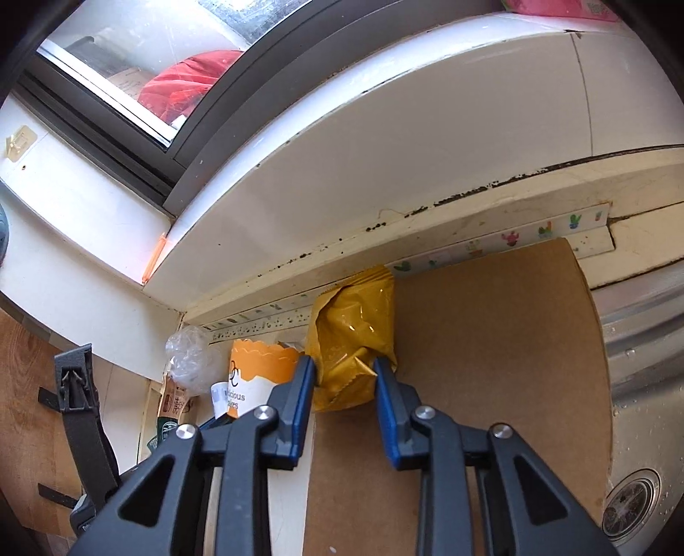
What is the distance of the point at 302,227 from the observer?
0.527 feet

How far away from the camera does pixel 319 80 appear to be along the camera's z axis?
15.8cm

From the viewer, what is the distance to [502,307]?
0.12m

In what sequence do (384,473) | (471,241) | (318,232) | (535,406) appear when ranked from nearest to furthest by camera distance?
1. (535,406)
2. (384,473)
3. (471,241)
4. (318,232)

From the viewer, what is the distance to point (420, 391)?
0.12 meters

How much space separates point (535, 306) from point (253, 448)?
133mm

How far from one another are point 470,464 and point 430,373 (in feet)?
0.20

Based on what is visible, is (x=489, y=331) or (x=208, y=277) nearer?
(x=489, y=331)

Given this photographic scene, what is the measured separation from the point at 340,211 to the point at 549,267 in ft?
0.40

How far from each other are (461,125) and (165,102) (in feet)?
2.17

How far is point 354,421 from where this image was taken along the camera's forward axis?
0.13m

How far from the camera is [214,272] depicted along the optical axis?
0.702 feet

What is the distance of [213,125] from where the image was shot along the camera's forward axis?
22.8 centimetres

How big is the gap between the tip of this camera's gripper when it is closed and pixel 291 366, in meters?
0.04

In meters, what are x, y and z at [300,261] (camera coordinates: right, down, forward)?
(-0.031, -0.023, 0.186)

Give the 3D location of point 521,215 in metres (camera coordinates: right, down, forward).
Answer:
(0.095, -0.042, 0.111)

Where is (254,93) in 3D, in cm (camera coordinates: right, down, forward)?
(-8.0, -18.2, 17.5)

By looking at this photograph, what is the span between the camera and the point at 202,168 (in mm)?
239

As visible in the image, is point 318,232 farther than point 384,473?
Yes

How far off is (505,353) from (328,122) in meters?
0.14

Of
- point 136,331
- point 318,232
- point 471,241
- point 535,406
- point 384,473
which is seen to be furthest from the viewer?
point 136,331

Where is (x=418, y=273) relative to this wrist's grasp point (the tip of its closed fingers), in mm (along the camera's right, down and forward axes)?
(45, -49, 26)

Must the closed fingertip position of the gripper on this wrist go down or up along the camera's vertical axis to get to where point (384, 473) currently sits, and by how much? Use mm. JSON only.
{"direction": "down", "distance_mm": 55}

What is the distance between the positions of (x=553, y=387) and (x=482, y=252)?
0.279ft

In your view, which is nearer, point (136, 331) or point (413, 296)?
point (413, 296)

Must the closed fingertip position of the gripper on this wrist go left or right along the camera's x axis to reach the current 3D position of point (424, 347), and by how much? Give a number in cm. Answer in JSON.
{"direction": "right", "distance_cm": 4.2}

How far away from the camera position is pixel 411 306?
14.8cm
